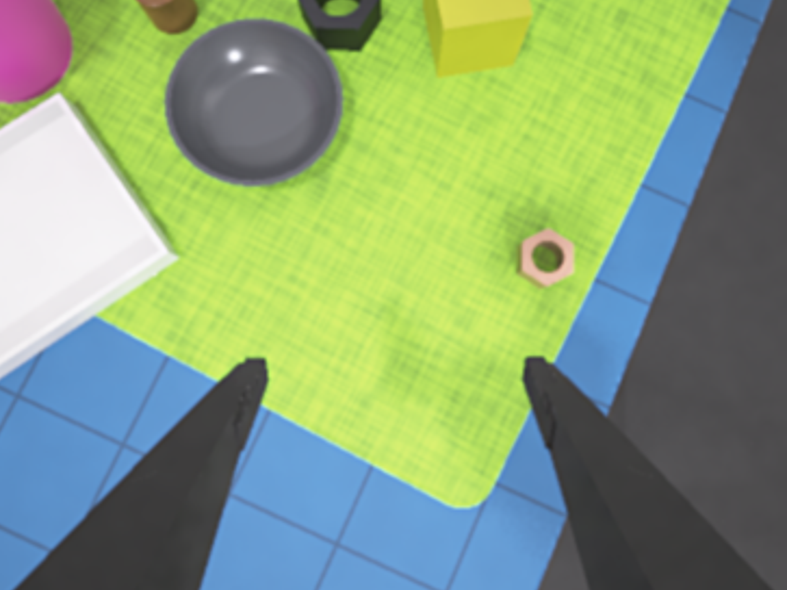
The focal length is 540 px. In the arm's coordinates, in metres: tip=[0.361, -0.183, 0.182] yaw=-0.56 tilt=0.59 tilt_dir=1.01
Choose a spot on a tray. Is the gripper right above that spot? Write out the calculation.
Tray: at (3, 252)
Going straight down, the gripper lands at: (396, 369)
Offset right in the picture ≈ -0.200 m
Offset up in the picture ≈ 0.060 m
Picture right, in the arm's axes = (cos(yaw), sin(yaw)) = (cos(-0.56), sin(-0.56)) = (0.847, -0.531)
Picture up, in the arm's axes = (-sin(yaw), cos(yaw)) = (0.531, 0.847)
Move = offset right × picture right + offset up × picture up = -0.200 × (0.847, -0.531) + 0.060 × (0.531, 0.847) = (-0.138, 0.157) m
Target = tip + move = (0.361, -0.183) + (-0.138, 0.157) = (0.223, -0.026) m
Length of the move = √((-0.138)² + 0.157²) = 0.209 m
Lined up (within 0.02 m)? 0.209 ≥ 0.02, so no
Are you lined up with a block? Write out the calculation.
Block: at (475, 5)
Going straight down, the gripper lands at: (396, 369)
Offset right in the picture ≈ 0.037 m
Offset up in the picture ≈ 0.171 m
Picture right, in the arm's axes = (cos(yaw), sin(yaw)) = (cos(-0.56), sin(-0.56)) = (0.847, -0.531)
Picture up, in the arm's axes = (-sin(yaw), cos(yaw)) = (0.531, 0.847)
Move = offset right × picture right + offset up × picture up = 0.037 × (0.847, -0.531) + 0.171 × (0.531, 0.847) = (0.122, 0.125) m
Target = tip + move = (0.361, -0.183) + (0.122, 0.125) = (0.483, -0.058) m
Length of the move = √(0.122² + 0.125²) = 0.175 m
Lined up (within 0.02 m)? 0.175 ≥ 0.02, so no
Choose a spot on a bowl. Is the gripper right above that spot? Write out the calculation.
Bowl: at (252, 103)
Going straight down, the gripper lands at: (396, 369)
Offset right in the picture ≈ -0.077 m
Offset up in the picture ≈ 0.140 m
Picture right, in the arm's axes = (cos(yaw), sin(yaw)) = (cos(-0.56), sin(-0.56)) = (0.847, -0.531)
Picture up, in the arm's axes = (-sin(yaw), cos(yaw)) = (0.531, 0.847)
Move = offset right × picture right + offset up × picture up = -0.077 × (0.847, -0.531) + 0.140 × (0.531, 0.847) = (0.009, 0.159) m
Target = tip + move = (0.361, -0.183) + (0.009, 0.159) = (0.370, -0.024) m
Length of the move = √(0.009² + 0.159²) = 0.159 m
Lined up (within 0.02 m)? 0.159 ≥ 0.02, so no
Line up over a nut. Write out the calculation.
Nut: at (553, 248)
Going straight down, the gripper lands at: (396, 369)
Offset right in the picture ≈ 0.081 m
Offset up in the picture ≈ 0.063 m
Picture right, in the arm's axes = (cos(yaw), sin(yaw)) = (cos(-0.56), sin(-0.56)) = (0.847, -0.531)
Picture up, in the arm's axes = (-sin(yaw), cos(yaw)) = (0.531, 0.847)
Move = offset right × picture right + offset up × picture up = 0.081 × (0.847, -0.531) + 0.063 × (0.531, 0.847) = (0.102, 0.010) m
Target = tip + move = (0.361, -0.183) + (0.102, 0.010) = (0.463, -0.173) m
Length of the move = √(0.102² + 0.010²) = 0.102 m
Lined up already (within 0.02 m)? 0.102 ≥ 0.02, so no
